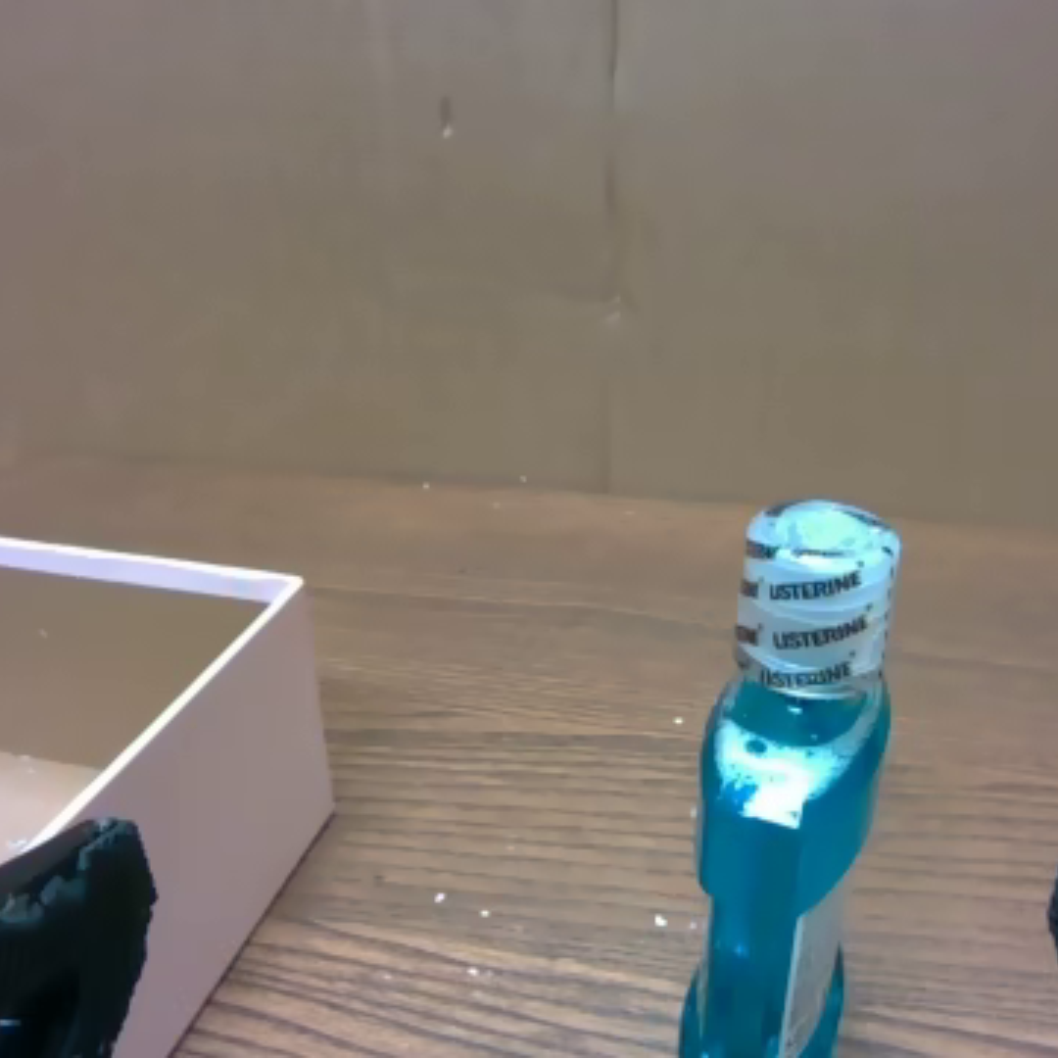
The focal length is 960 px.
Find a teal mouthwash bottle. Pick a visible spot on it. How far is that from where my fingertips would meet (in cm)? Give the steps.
Where the fingertips would meet: pixel (586, 875), depth ≈ 9.5 cm
Teal mouthwash bottle: pixel (794, 739), depth ≈ 19.2 cm
Forward = object depth - fingertip depth = 19.2 - 9.5 = 9.7 cm
Right of the fingertips ≈ 4.2 cm
Down from the fingertips ≈ 0.8 cm
Total distance = √(forward² + right² + down²) = √(9.7² + 4.2² + 0.8²) = 10.6 cm
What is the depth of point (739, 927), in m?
0.20
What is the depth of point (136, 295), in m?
0.64
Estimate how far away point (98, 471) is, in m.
0.67
